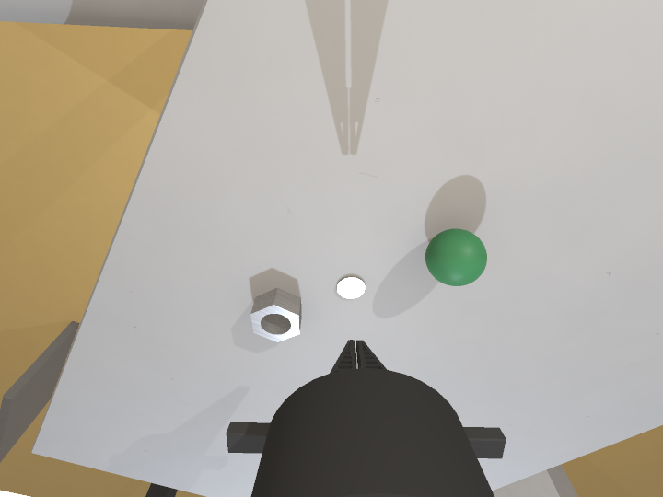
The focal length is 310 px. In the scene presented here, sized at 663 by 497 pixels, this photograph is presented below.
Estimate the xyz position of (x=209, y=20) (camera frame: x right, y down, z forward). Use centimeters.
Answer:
(-6.2, -11.7, 16.0)

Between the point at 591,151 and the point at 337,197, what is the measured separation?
161 mm

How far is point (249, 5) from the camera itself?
15.7cm

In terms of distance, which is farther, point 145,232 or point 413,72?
point 145,232

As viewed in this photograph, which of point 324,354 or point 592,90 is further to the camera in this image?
point 324,354

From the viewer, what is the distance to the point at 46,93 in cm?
102.8

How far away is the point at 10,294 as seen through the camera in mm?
1528

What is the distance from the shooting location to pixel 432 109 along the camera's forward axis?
0.600 feet

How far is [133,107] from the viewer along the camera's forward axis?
1049 mm

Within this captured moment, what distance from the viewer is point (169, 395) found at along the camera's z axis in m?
0.35

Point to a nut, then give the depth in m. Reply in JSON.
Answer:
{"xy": [275, 323], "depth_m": 0.273}

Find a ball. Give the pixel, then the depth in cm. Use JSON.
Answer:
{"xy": [456, 257], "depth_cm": 19.9}

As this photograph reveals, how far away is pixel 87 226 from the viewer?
1.31 m

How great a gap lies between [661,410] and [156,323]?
554 mm

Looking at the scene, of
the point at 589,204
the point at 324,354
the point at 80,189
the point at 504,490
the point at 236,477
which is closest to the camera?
the point at 589,204

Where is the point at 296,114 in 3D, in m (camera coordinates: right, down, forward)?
(-0.021, -0.079, 0.185)

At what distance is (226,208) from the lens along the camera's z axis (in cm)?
22.0

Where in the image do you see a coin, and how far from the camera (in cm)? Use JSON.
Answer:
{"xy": [351, 287], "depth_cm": 25.7}

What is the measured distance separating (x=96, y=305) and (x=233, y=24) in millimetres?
253

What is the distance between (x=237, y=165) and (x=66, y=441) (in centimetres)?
47.2
